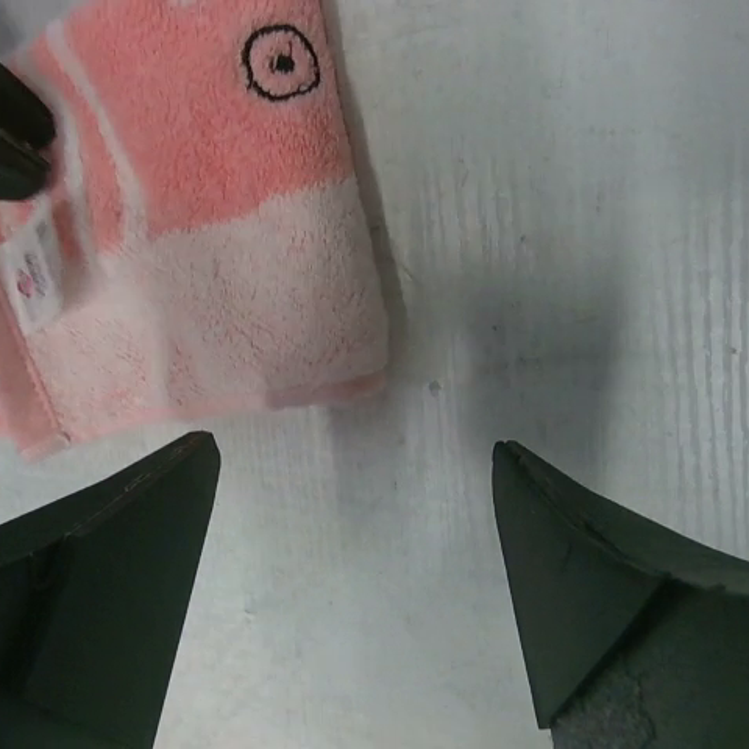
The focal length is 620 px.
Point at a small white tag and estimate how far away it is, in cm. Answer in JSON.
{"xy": [27, 261], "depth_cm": 20.8}
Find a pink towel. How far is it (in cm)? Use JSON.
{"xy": [186, 276], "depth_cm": 19.0}
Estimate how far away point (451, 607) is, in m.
0.199
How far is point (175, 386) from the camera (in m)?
0.202
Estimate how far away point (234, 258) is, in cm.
18.3
